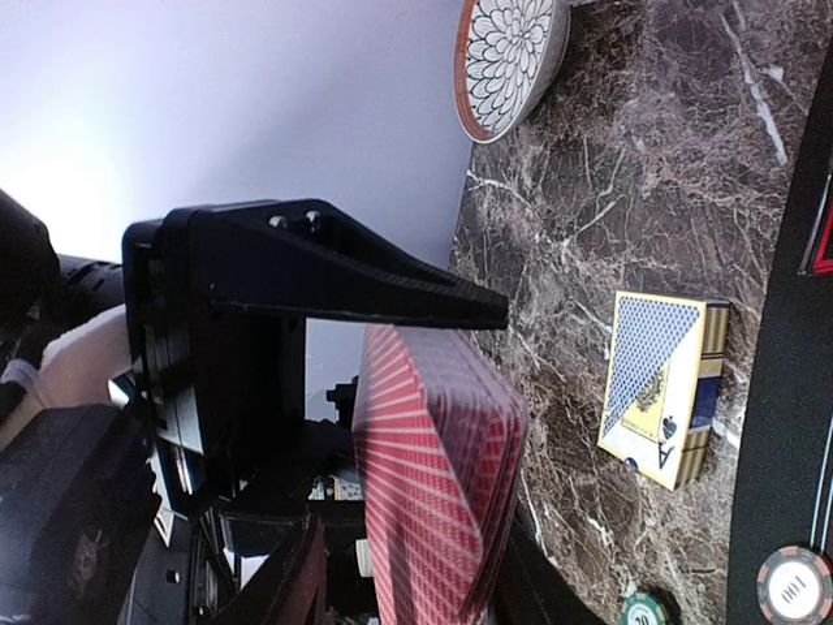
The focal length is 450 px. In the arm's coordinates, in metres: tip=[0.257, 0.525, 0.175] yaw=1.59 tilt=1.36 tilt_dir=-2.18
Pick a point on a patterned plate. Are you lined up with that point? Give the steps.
Patterned plate: at (510, 39)
Spot straight below the gripper: (406, 539)
Offset right in the picture: about -0.175 m, ignoring height (the point only appears right of the landing spot because of the viewpoint)
Offset up in the picture: about 0.344 m
Picture right, in the arm's axes = (cos(yaw), sin(yaw)) = (cos(1.59), sin(1.59)) = (-0.019, 1.000)
Picture up, in the arm's axes = (-sin(yaw), cos(yaw)) = (-1.000, -0.019)
Move = offset right * picture right + offset up * picture up = -0.175 * (-0.019, 1.000) + 0.344 * (-1.000, -0.019) = (-0.341, -0.182) m
Goal = tip + move = (0.257, 0.525) + (-0.341, -0.182) = (-0.084, 0.343) m
Distance to move = sqrt((-0.341)^2 + (-0.182)^2) = 0.387 m
Lined up (within 0.02 m)? 0.387 >= 0.02, so no
